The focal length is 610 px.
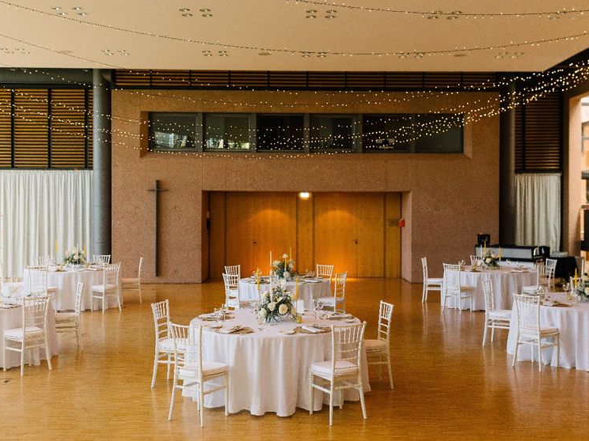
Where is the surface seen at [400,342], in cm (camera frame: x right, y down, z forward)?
(165, 190, 950)

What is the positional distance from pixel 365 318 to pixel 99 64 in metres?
8.21

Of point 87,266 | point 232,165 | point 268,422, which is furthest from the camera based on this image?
point 232,165

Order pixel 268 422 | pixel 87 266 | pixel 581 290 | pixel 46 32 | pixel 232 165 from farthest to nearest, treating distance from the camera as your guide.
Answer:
pixel 232 165, pixel 87 266, pixel 46 32, pixel 581 290, pixel 268 422

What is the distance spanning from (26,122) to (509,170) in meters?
13.4

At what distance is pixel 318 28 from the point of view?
35.0ft

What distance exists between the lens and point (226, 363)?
6.36m

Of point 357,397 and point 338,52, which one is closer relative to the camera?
point 357,397

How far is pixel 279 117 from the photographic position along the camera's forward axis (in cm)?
1652

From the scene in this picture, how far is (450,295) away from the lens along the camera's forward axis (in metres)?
12.7

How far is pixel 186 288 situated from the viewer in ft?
51.0

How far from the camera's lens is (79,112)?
17.1 metres

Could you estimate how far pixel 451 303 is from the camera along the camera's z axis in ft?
42.4

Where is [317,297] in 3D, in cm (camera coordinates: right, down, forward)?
(42, 138, 1095)

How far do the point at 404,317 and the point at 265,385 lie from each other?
5.84 metres

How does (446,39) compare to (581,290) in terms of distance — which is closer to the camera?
(581,290)

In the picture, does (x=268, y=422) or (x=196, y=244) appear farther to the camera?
(x=196, y=244)

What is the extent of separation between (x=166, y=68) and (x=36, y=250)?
6841 mm

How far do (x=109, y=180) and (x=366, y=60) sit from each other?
763 centimetres

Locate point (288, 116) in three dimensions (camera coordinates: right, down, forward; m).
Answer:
(-0.16, -2.81, 16.53)

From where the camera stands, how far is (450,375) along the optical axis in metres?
7.74

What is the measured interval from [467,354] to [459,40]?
5.88 m

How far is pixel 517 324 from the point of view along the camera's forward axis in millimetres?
8446
